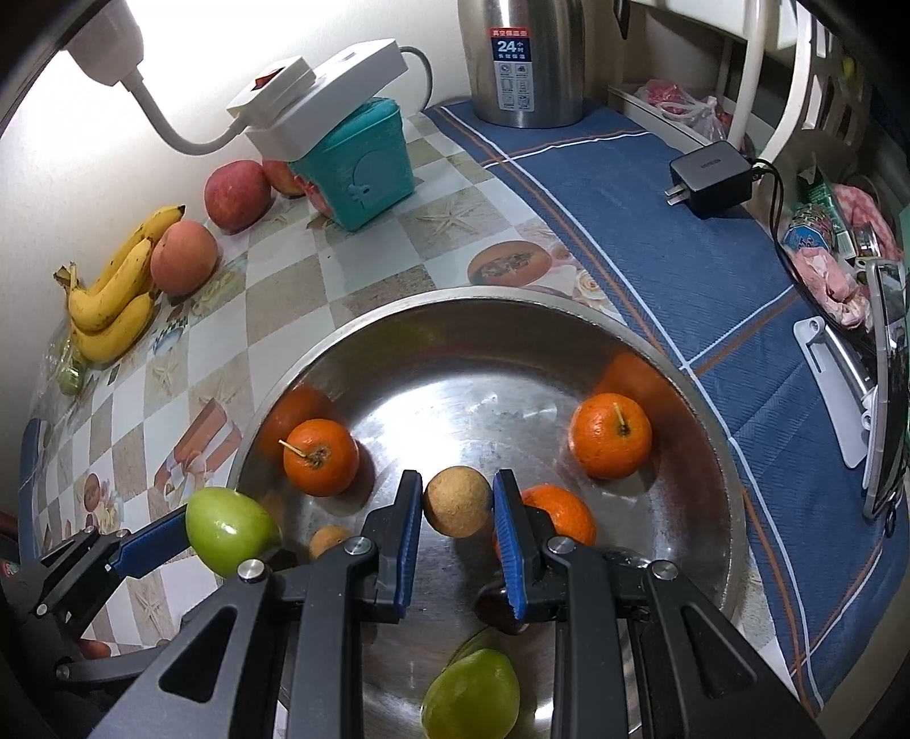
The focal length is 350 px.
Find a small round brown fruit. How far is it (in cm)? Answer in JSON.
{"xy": [456, 496], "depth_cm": 11.2}
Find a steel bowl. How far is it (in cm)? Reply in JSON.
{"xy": [478, 378], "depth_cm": 17.5}
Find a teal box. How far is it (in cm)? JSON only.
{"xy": [358, 167], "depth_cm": 19.6}
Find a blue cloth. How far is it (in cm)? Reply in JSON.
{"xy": [706, 291], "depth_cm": 17.7}
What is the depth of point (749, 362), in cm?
15.4
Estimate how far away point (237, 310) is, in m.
0.229
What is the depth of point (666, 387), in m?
0.129
